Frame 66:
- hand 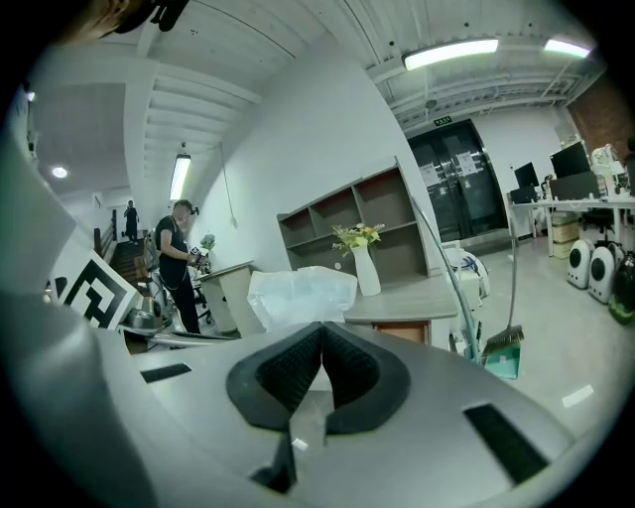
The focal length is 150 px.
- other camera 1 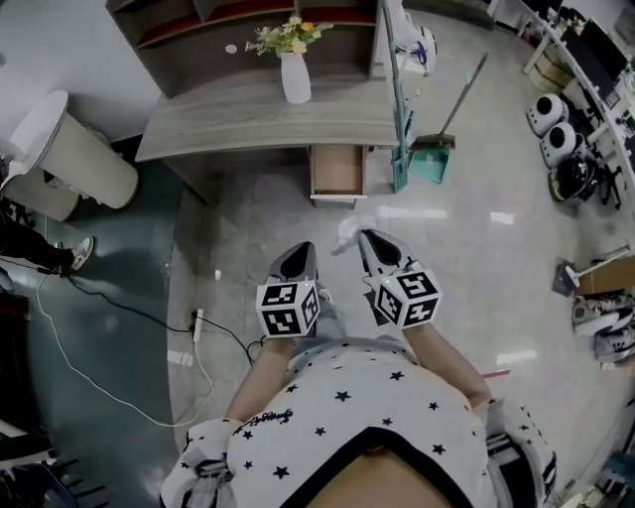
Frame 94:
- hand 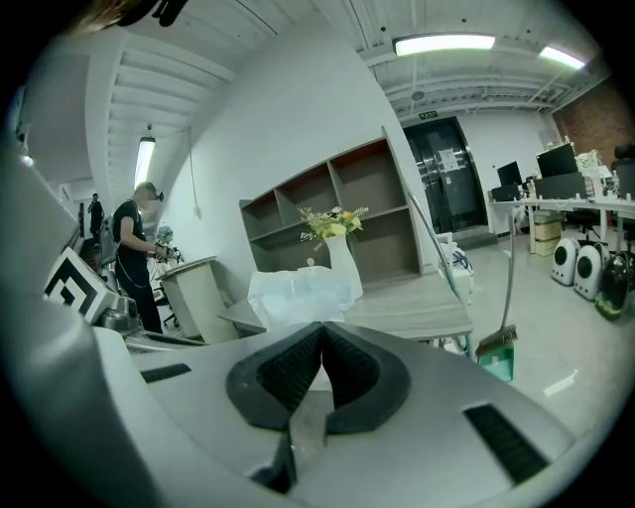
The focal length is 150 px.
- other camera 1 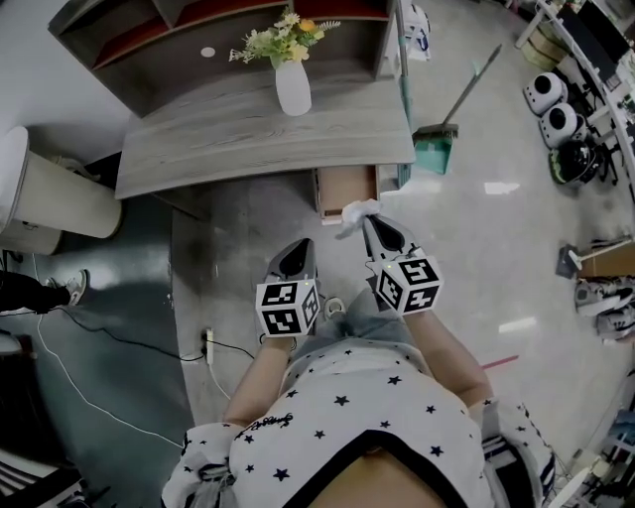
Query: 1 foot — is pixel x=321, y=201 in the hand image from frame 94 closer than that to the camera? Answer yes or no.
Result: No.
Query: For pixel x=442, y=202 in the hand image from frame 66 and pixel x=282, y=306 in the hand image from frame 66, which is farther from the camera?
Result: pixel x=442, y=202 in the hand image from frame 66
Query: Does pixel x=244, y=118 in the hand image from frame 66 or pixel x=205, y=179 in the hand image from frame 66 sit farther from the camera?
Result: pixel x=205, y=179 in the hand image from frame 66
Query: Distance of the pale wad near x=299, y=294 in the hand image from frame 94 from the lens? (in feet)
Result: 0.4
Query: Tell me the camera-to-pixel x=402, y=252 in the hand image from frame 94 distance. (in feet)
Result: 2.1
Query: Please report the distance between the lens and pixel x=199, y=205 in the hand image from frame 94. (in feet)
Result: 4.6
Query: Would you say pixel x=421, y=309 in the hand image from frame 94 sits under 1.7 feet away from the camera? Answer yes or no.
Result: Yes.
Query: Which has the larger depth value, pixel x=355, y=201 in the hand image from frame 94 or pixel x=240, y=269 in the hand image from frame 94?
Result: pixel x=240, y=269 in the hand image from frame 94
